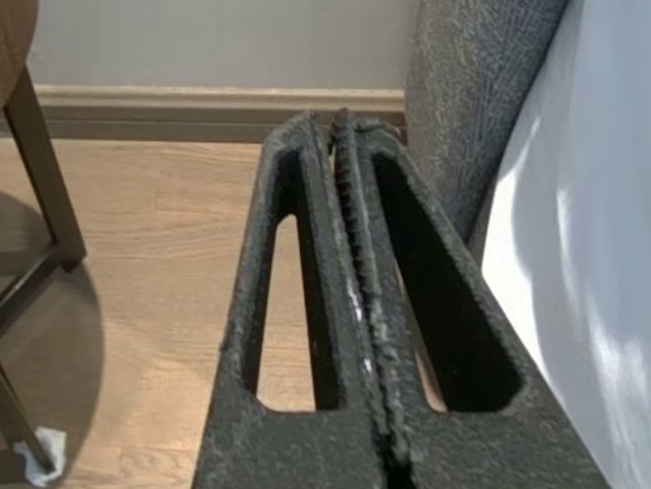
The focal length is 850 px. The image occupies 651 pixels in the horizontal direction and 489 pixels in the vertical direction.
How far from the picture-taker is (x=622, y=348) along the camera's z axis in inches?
11.80

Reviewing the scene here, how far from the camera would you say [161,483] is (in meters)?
0.74

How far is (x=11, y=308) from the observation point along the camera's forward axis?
801mm

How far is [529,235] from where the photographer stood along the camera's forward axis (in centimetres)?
40.9

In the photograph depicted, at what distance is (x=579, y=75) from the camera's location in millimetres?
357

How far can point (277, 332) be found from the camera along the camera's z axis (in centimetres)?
82.2

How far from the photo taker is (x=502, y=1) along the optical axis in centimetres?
42.8

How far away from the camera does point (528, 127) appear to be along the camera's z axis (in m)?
0.46
